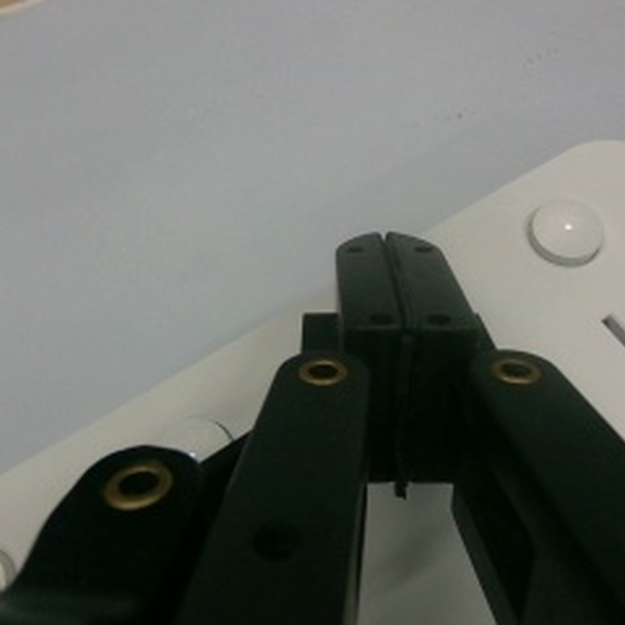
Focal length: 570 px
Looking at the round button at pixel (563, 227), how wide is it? About 1.5 cm.
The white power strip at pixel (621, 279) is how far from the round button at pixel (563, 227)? About 1.6 cm.
